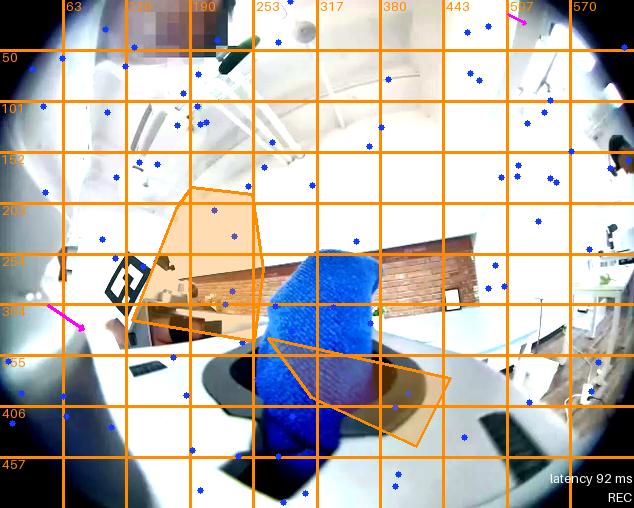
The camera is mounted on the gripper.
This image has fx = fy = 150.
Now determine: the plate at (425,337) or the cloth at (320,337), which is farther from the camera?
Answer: The more distant is the plate.
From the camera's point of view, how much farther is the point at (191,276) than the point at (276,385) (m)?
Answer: Depth difference is 2.35 metres.
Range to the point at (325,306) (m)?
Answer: Maybe 0.07 metres.
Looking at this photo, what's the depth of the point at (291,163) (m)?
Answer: Its depth is about 1.83 metres.
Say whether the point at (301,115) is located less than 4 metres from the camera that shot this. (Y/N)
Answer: Y
